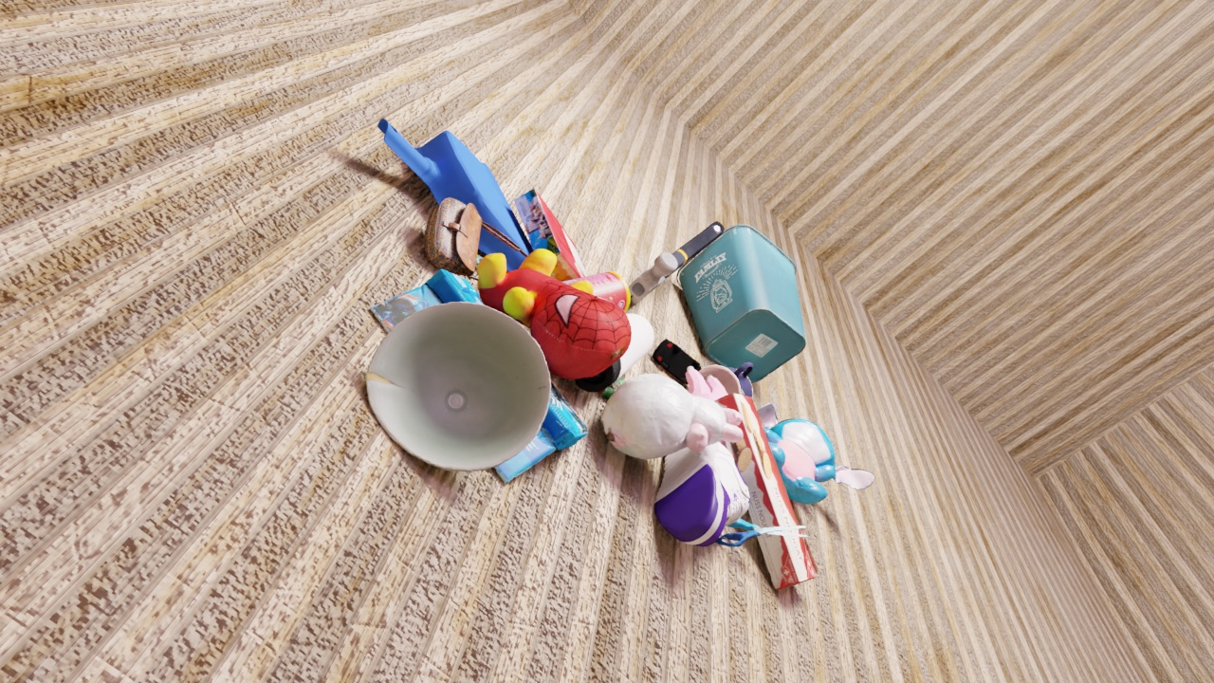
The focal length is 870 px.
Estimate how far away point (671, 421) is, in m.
1.05
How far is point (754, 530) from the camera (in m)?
1.13
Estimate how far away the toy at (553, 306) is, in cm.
105.9
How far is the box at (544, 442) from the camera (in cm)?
96.4
